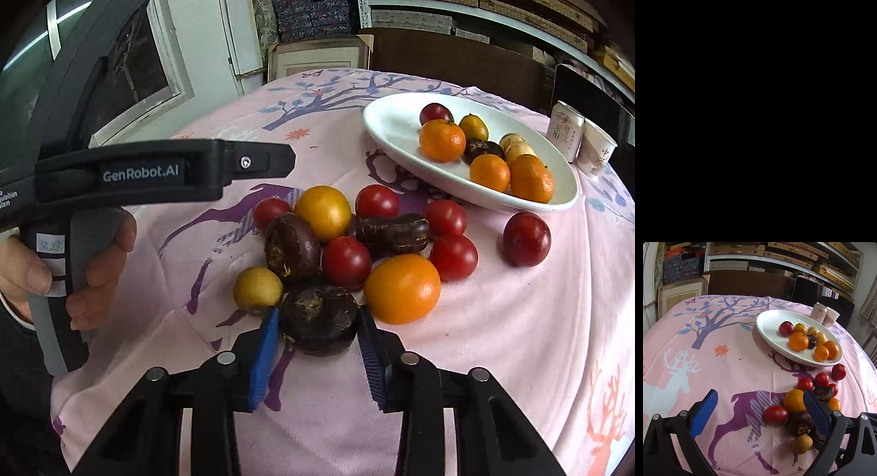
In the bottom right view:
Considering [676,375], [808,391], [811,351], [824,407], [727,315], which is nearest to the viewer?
[824,407]

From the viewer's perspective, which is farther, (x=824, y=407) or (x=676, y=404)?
(x=676, y=404)

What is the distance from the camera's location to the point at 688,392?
0.144m

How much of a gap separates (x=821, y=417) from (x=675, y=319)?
1.434ft

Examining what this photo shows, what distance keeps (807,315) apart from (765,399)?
18.02 inches

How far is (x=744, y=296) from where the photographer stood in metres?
0.500

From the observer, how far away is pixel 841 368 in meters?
0.198

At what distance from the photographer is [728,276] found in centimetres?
83.1

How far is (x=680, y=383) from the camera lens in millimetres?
149

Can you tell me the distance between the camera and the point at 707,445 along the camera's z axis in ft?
0.323

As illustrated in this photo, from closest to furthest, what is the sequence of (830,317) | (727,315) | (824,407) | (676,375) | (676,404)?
(824,407) → (676,404) → (676,375) → (727,315) → (830,317)

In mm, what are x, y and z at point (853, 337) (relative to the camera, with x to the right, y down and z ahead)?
(1358, -314, 1158)

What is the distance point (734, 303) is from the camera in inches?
16.58

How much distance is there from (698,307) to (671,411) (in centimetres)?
38.9

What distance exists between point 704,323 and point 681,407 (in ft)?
0.800

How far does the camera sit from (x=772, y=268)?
2.975ft

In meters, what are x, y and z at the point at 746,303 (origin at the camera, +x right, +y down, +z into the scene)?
(-0.058, -0.238, 0.432)

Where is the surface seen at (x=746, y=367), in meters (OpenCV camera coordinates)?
(-0.025, 0.016, 0.198)

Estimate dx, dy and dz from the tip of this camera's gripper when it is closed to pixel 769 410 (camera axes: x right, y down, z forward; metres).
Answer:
(0.013, 0.030, 0.002)

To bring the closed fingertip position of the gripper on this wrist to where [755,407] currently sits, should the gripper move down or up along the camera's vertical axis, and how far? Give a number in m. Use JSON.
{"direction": "down", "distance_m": 0.035}

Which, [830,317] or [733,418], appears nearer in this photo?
[733,418]

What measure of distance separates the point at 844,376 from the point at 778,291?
1.080 m

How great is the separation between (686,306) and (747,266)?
889 mm

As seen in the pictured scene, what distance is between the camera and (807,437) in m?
0.106

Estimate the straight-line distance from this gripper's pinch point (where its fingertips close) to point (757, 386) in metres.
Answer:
0.048

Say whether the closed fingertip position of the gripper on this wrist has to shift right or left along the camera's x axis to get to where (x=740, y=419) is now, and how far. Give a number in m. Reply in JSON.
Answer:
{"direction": "left", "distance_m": 0.027}

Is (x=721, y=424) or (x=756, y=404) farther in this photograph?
(x=756, y=404)
